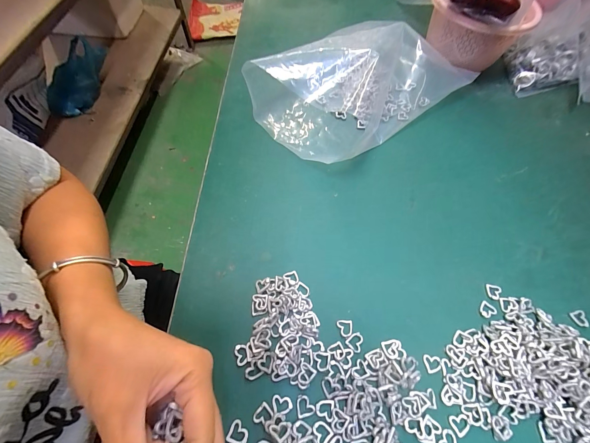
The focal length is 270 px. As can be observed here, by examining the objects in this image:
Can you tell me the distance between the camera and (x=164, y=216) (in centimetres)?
110.5

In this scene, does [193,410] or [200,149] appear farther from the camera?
[200,149]

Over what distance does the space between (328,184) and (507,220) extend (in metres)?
0.211

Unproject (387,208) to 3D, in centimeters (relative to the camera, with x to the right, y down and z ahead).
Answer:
(10.7, -1.5, 31.8)

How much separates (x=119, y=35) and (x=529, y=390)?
1992 millimetres

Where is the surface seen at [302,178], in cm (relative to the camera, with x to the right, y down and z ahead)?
(0.9, -5.2, 33.0)

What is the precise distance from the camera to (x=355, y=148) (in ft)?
1.148

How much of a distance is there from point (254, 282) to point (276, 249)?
41 mm

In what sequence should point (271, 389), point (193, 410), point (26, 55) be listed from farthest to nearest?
1. point (26, 55)
2. point (271, 389)
3. point (193, 410)

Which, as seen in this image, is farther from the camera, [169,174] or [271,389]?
[169,174]

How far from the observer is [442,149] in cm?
36.3

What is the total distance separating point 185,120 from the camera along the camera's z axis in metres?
1.373

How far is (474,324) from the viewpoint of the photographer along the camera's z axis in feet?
0.843

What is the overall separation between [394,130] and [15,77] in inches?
53.47

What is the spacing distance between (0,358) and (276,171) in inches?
10.48

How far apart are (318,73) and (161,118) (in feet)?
4.435

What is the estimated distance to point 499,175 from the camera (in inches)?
13.77

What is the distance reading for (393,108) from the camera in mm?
383

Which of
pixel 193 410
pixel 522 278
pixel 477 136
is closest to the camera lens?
pixel 193 410

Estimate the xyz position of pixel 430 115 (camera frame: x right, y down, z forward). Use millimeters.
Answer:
(195, -152, 394)

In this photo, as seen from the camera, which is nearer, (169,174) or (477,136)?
(477,136)

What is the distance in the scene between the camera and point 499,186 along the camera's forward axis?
1.120ft

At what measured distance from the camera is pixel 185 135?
131.4cm
